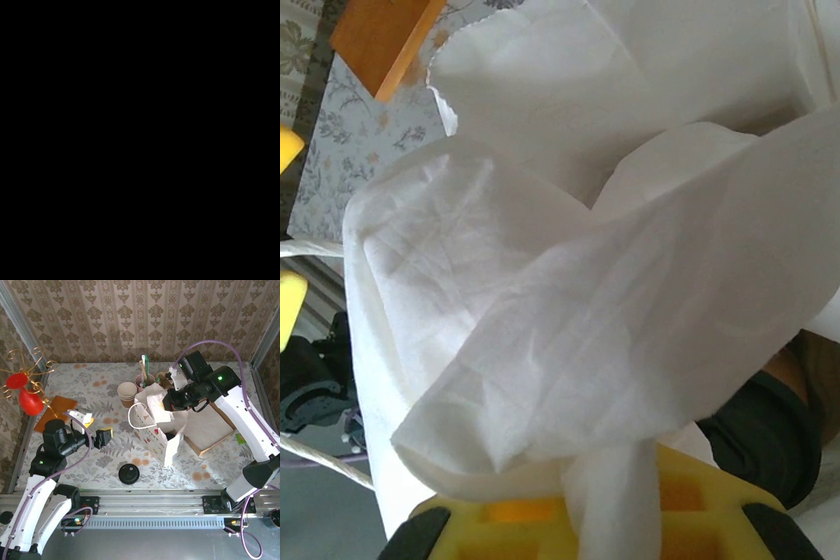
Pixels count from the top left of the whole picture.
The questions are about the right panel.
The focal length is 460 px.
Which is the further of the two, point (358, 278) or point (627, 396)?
point (358, 278)

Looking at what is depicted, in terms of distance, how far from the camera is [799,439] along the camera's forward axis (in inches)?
8.83

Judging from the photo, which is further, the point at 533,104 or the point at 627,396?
the point at 533,104

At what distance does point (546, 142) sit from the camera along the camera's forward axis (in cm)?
19.9

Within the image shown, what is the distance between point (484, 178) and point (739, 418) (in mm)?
204

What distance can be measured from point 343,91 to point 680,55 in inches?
22.12

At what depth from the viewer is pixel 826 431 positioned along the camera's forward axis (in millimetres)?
301

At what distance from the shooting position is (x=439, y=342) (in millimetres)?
76

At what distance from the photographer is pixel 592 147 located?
222mm

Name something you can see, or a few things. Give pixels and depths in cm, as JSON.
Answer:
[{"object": "round black plastic lid", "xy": [763, 431], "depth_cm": 22.6}]

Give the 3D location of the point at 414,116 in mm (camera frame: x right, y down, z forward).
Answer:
(-166, -188, 531)

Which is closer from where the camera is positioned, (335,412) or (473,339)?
(473,339)

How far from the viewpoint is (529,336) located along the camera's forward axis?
63 millimetres

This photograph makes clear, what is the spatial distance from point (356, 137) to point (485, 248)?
0.59 m

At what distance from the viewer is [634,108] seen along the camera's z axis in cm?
19.3

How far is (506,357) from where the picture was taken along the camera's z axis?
0.208ft

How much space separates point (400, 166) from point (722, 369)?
66mm

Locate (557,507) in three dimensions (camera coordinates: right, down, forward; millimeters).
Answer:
(0, 33, 66)
